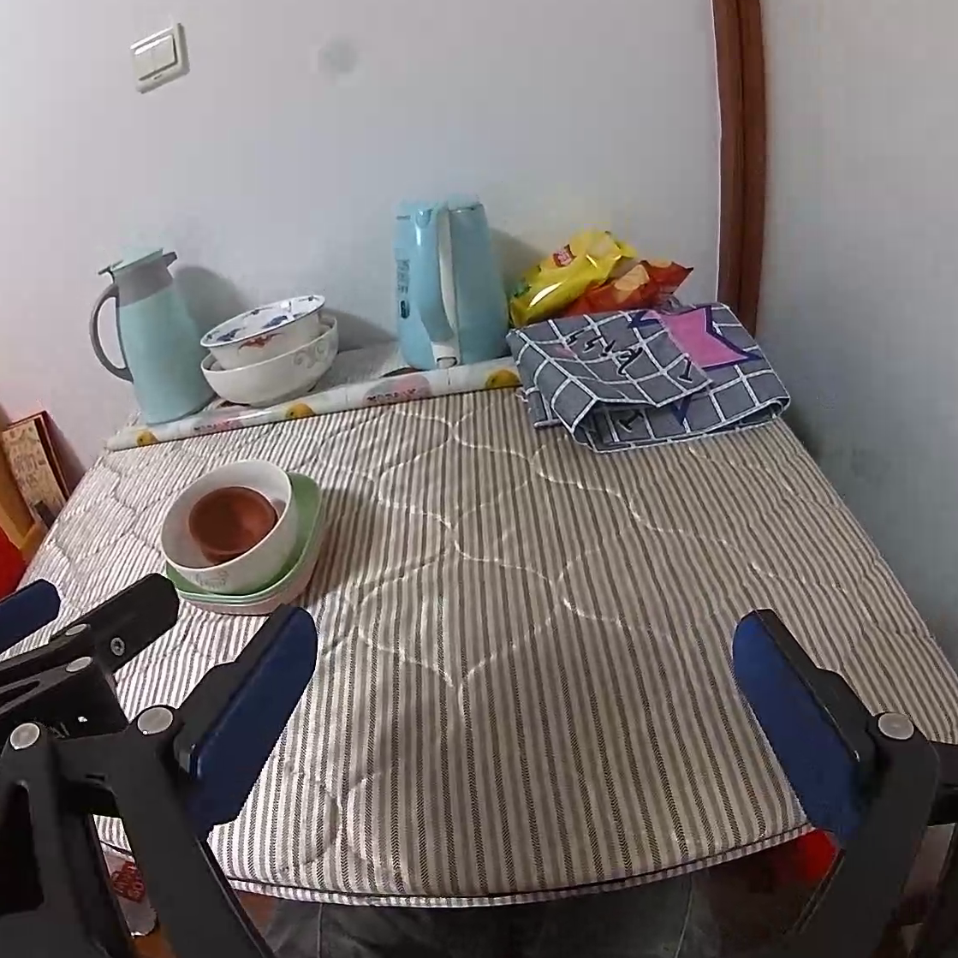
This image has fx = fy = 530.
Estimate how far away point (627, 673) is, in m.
0.317
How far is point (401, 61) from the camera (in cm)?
52.0
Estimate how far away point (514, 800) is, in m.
0.258
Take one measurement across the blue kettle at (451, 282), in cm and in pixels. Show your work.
Physical size ≈ 12.5 cm
Opposite edges: (396, 288), (500, 277)
Apparent size = √((500 - 396)² + (288 - 277)²) = 105 px
